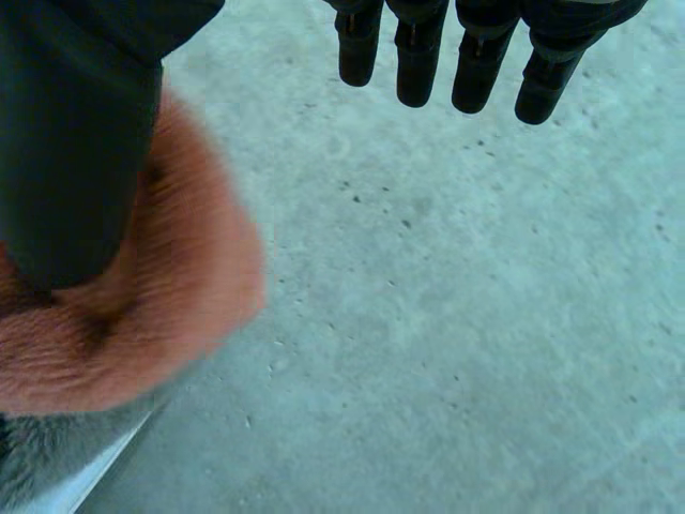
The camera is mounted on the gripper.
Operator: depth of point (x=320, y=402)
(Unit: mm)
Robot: around 578 mm
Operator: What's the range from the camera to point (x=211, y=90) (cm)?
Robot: around 53 cm
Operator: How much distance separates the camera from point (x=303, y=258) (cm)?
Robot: around 56 cm
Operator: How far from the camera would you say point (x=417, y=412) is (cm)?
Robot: around 59 cm
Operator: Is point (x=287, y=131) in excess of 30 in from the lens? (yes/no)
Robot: no
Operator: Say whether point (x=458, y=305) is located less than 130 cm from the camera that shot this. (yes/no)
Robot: yes
